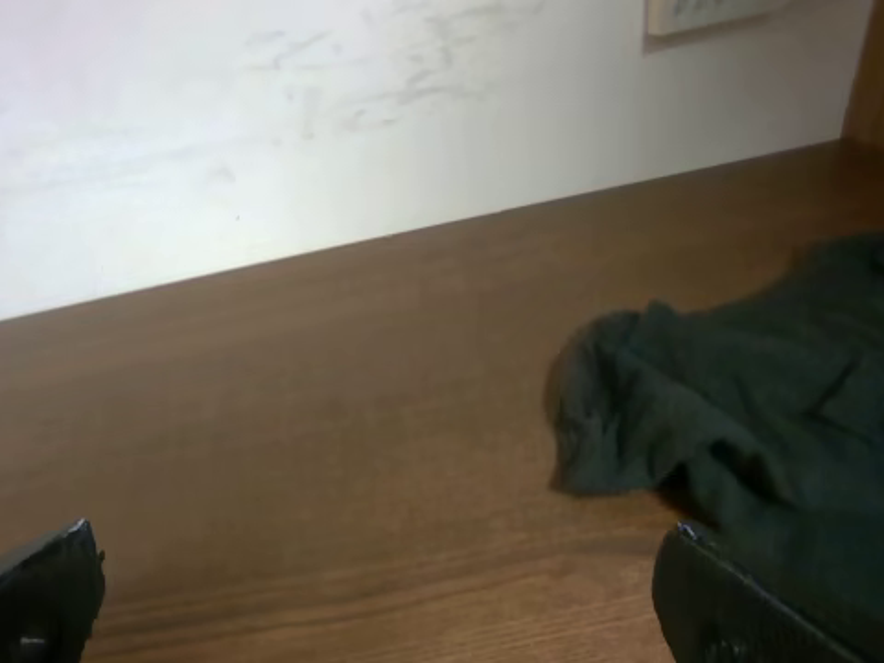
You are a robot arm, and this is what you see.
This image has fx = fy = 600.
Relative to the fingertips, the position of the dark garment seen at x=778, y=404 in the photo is higher.
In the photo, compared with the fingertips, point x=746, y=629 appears lower.
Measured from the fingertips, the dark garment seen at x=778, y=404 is 32.0 cm away.
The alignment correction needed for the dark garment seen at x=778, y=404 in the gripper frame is 21.9 cm to the right and 10.2 cm down.
